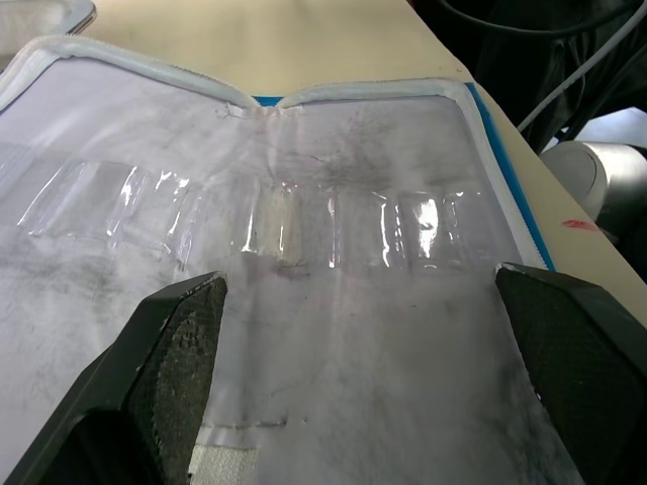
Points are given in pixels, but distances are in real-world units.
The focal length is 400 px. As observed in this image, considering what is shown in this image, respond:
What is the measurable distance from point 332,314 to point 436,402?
0.031 meters

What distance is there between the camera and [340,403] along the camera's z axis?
85mm

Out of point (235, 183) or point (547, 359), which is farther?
point (235, 183)

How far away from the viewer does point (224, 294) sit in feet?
0.325

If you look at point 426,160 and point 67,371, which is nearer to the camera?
point 67,371

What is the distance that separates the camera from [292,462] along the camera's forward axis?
0.261 feet

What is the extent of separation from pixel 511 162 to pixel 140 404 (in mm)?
134

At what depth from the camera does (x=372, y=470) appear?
7.8cm

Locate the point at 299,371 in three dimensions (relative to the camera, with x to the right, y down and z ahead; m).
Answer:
(-0.006, 0.029, 0.090)

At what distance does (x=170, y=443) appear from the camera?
0.210 feet

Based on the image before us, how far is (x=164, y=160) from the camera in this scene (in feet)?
0.430

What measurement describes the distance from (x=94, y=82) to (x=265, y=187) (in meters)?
0.089

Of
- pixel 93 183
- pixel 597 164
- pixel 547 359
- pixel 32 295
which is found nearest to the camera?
pixel 547 359

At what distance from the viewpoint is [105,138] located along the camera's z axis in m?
0.136

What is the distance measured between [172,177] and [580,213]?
0.440 ft

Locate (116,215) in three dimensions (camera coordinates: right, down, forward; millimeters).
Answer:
(-61, -8, 115)

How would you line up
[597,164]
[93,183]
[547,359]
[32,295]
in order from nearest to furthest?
[547,359]
[32,295]
[93,183]
[597,164]

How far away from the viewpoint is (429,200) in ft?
0.392

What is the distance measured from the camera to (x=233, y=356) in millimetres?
93

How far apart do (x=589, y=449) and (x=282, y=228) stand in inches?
3.31

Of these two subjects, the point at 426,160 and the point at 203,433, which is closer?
the point at 203,433

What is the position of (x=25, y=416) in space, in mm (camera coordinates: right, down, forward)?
(-65, 38, 85)

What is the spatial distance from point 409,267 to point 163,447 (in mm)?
70
